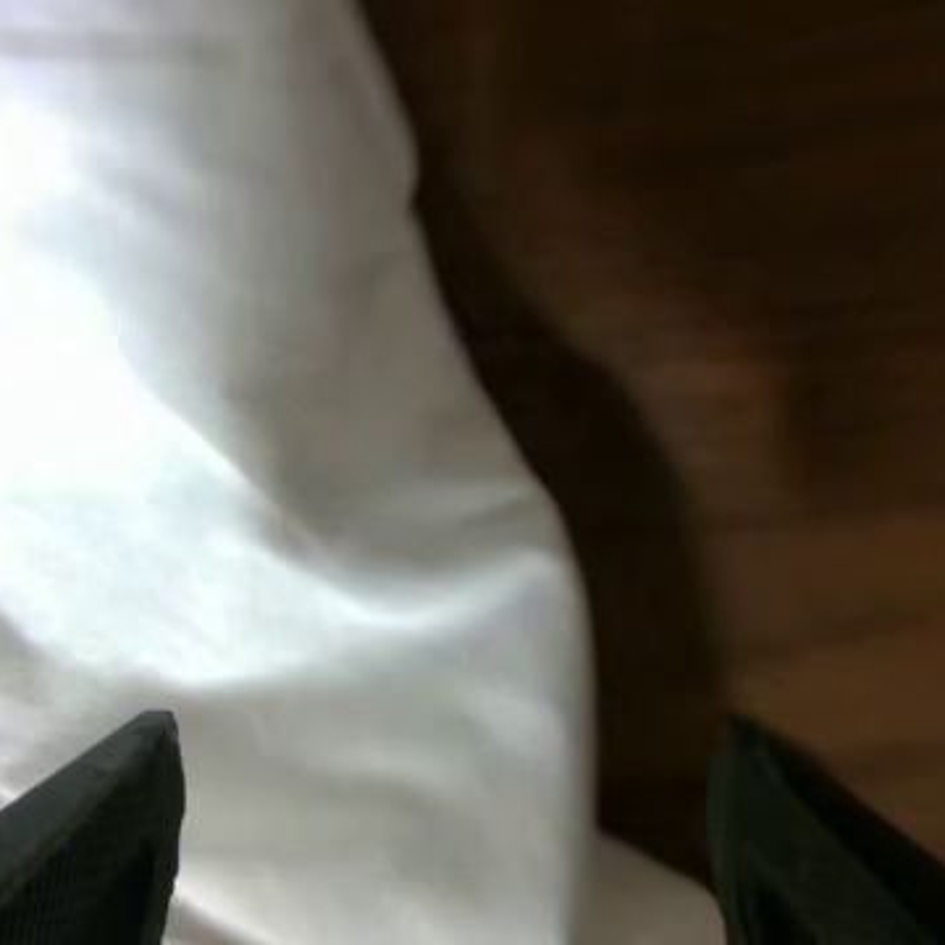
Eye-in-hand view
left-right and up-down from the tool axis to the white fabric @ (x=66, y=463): left 62 millimeters / up 14 millimeters
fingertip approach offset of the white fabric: 54 millimeters
